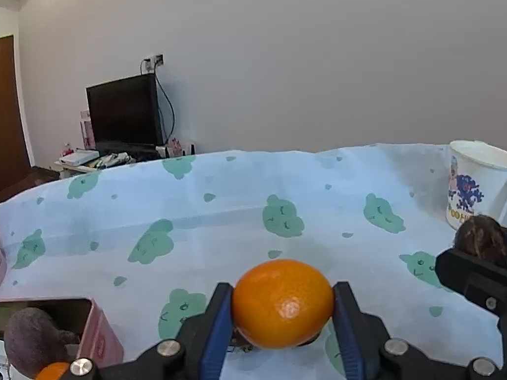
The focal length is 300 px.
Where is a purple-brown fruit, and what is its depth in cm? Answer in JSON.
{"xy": [41, 338], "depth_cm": 13.3}
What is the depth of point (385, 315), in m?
0.211
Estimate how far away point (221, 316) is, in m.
0.096
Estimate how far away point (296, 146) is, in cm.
141.0
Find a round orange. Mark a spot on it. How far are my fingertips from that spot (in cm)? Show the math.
Where the fingertips would meet: pixel (283, 292), depth ≈ 13.1 cm
Round orange: pixel (281, 303), depth ≈ 10.1 cm
Ahead = object depth - fingertip depth = 10.1 - 13.1 = -3.0 cm
Right of the fingertips ≈ 0.0 cm
Down from the fingertips ≈ -0.4 cm
Total distance = sqrt(ahead^2 + right^2 + down^2) = sqrt((-3.0)^2 + 0.0^2 + (-0.4)^2) = 3.0 cm
